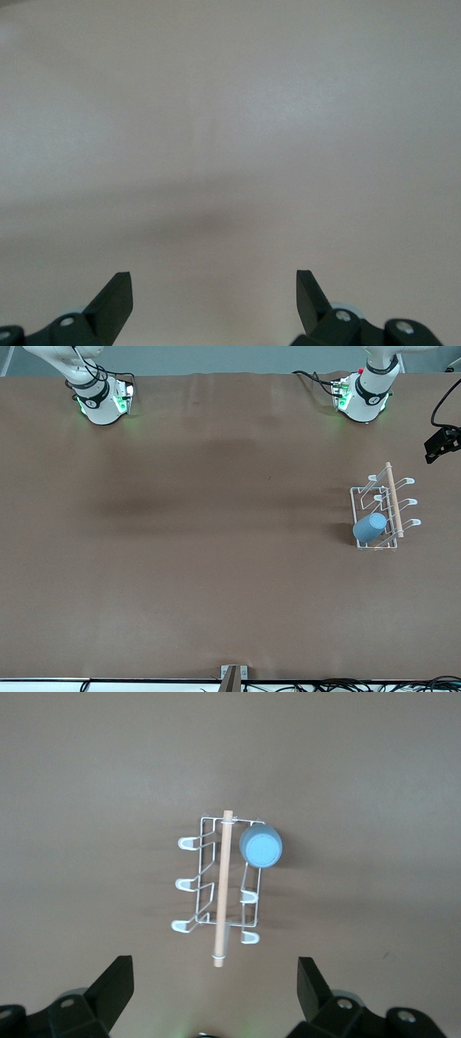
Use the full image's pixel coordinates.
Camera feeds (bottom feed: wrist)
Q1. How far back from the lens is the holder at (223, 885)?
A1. 0.427 meters.

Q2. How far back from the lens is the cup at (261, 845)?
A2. 0.426 meters.

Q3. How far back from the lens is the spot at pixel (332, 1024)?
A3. 0.092 meters.

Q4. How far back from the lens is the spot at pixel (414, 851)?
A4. 0.574 meters.

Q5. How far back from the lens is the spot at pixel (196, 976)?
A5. 0.651 meters.

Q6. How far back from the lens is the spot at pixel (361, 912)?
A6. 0.601 meters.

